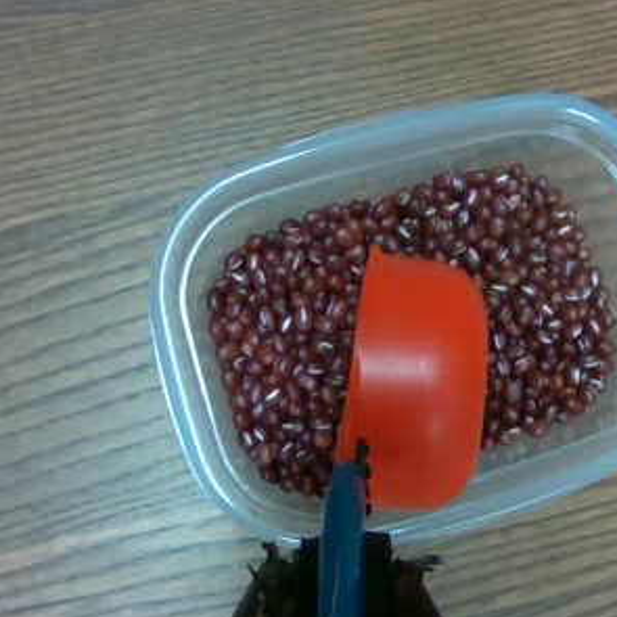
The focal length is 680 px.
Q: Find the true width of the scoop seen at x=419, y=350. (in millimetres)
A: About 31 millimetres across.
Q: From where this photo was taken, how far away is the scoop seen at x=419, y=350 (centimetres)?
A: I'd say 15.0 centimetres.
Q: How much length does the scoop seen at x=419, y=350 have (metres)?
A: Around 0.059 metres, longest side.
